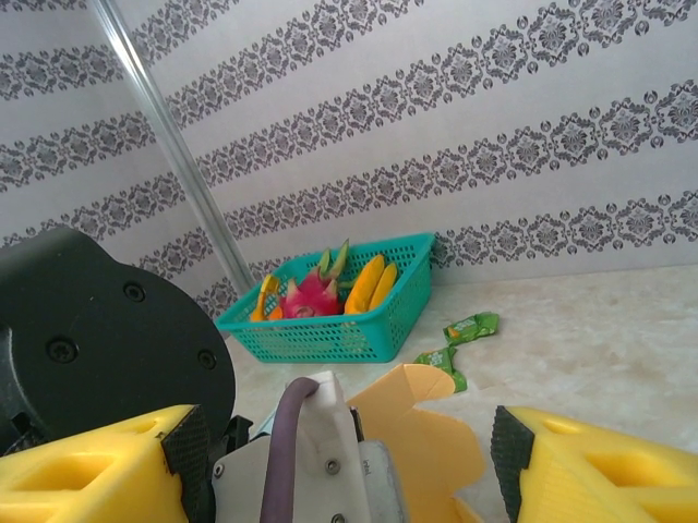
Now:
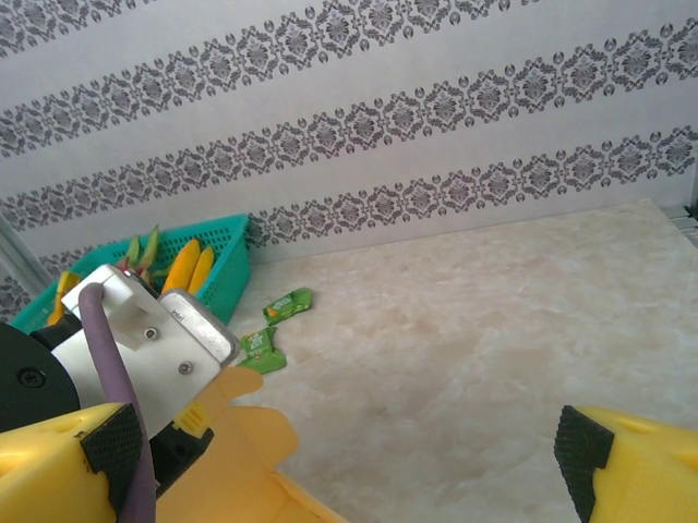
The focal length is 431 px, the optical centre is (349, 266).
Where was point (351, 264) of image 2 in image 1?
[545, 292]
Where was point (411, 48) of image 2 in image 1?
[644, 46]
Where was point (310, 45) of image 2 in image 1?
[519, 56]
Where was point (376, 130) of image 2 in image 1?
[589, 143]
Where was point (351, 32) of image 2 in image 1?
[569, 37]
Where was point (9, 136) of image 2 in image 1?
[241, 159]
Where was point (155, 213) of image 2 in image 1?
[347, 228]
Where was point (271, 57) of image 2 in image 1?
[475, 72]
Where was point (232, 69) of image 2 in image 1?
[435, 87]
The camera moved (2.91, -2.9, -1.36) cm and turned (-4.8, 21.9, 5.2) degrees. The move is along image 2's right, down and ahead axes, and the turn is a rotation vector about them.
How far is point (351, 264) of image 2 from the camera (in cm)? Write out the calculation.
In image 1: (545, 292)
Lens distortion: small
Corrected for the turn = (545, 292) rotated by (4.8, -21.9, -5.2) degrees = (368, 246)
Disparity in y = 246 − 264 = -18 px
Pixels from centre = 246 − 266 = -20 px
Depth = (focal length × move down − pixels from centre × move ahead) ÷ disparity = (431 × (-2.9) − (-20) × (-1.36)) ÷ (-18) = (-1249.9 − 27.2) ÷ (-18) = -1277.1 ÷ (-18) = 70.9 cm
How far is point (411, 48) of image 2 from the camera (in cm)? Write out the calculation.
In image 1: (644, 46)
Lens distortion: small
Corrected for the turn = (644, 46) rotated by (4.8, -21.9, -5.2) degrees = (433, 20)
Disparity in y = 20 − 48 = -28 px
Pixels from centre = 20 − 266 = -246 px
Depth = (focal length × move down − pixels from centre × move ahead) ÷ disparity = (431 × (-2.9) − (-246) × (-1.36)) ÷ (-28) = (-1249.9 − 334.56) ÷ (-28) = -1584.46 ÷ (-28) = 56.6 cm
